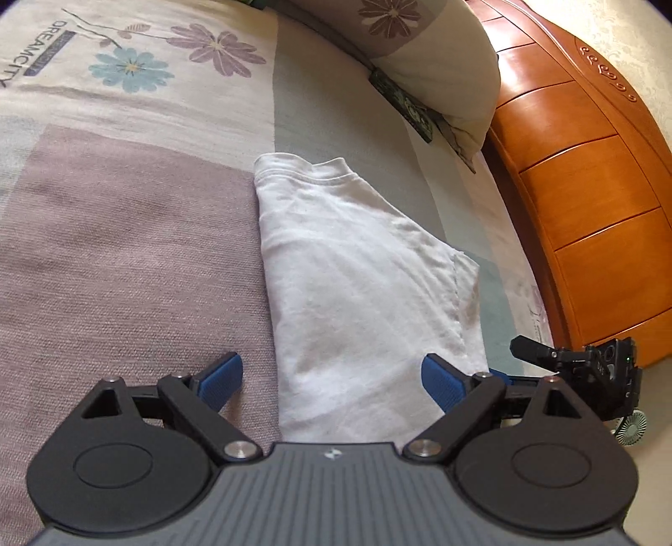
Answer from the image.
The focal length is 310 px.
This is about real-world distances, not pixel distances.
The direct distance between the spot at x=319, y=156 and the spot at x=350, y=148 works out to 5.8 centimetres.
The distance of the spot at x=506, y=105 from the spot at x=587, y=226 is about 49.8 centimetres.
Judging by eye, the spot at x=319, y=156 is 26.7 centimetres from the camera.
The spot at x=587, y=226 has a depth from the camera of 61.6 centimetres.
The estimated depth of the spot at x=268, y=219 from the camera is 18.1 centimetres.
